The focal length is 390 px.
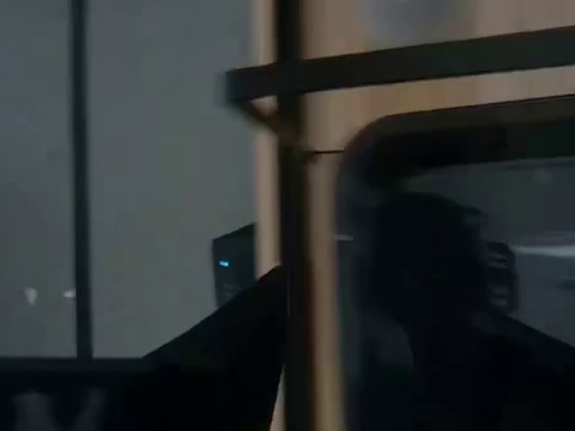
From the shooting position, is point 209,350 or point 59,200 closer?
point 209,350

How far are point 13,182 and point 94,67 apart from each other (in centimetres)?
30.3

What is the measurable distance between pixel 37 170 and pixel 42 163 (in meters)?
0.017

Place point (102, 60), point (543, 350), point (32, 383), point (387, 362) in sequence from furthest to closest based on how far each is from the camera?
point (102, 60)
point (387, 362)
point (543, 350)
point (32, 383)

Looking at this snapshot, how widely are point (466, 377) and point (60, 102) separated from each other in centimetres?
81.5

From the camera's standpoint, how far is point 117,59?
1.993 ft

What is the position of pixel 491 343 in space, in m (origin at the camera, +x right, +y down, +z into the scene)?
(0.035, 0.022, 0.063)

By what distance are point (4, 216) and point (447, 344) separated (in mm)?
900

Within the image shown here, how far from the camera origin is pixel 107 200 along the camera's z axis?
2.041ft

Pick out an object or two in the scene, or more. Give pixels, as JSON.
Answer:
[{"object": "shelf", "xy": [303, 240]}]

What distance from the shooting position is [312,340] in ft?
0.888

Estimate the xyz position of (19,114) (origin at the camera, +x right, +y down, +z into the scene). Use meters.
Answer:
(-0.492, -0.187, 0.752)

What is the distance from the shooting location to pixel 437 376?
0.082 metres

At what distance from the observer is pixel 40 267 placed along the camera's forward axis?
0.744m

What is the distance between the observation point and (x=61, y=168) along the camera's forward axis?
2.360 ft

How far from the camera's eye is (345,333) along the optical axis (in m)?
0.254

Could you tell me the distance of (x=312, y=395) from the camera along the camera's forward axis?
27.0 cm

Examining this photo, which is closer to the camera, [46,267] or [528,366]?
[528,366]
